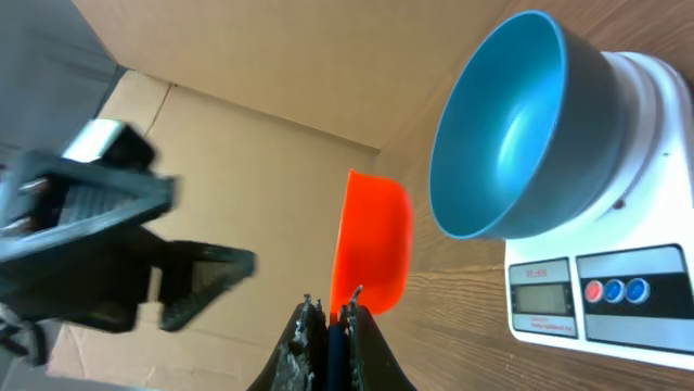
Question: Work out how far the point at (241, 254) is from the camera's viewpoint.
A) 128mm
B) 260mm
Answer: B) 260mm

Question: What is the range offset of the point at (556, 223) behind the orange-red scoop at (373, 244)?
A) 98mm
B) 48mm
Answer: A) 98mm

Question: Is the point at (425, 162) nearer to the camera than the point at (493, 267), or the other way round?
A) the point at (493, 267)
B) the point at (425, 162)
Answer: A) the point at (493, 267)

